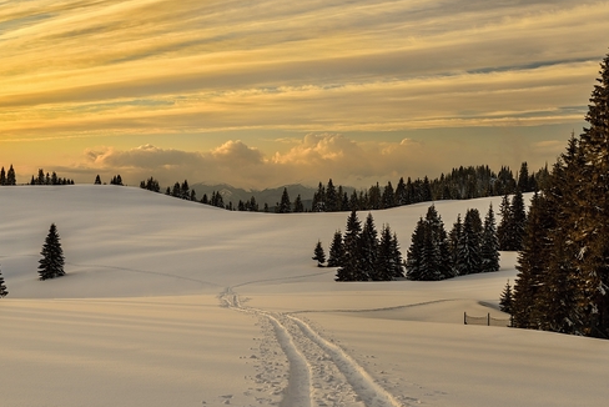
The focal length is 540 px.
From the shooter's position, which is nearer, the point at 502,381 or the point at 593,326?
the point at 502,381

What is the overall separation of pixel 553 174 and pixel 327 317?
21.4 meters

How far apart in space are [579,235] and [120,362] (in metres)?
27.4

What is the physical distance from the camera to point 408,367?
1477 cm

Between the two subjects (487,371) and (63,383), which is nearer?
(63,383)

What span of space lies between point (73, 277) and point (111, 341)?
59.4 m

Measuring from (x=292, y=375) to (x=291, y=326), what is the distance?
471 inches

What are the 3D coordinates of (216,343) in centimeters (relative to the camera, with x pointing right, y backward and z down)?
(-292, -1775, 466)

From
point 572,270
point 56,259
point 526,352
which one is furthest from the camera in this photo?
point 56,259

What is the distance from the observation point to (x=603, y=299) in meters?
30.1

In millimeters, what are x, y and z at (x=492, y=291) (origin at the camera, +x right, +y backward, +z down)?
(18184, -51961, 8534)

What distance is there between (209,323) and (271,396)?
44.8ft

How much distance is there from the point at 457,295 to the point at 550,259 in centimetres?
1568

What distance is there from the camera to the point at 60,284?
67880 mm

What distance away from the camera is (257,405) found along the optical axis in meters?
10.2

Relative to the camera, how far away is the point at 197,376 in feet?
40.6

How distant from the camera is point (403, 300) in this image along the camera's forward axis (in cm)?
4376

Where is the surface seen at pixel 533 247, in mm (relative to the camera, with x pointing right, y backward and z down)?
(16454, -38549, 3192)

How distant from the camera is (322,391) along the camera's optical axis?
1178 centimetres

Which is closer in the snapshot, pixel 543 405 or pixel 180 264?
pixel 543 405

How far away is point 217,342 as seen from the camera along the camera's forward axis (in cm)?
1805

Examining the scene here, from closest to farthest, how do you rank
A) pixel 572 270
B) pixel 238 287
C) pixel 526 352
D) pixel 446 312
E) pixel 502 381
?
pixel 502 381 < pixel 526 352 < pixel 572 270 < pixel 446 312 < pixel 238 287

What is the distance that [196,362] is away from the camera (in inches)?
554
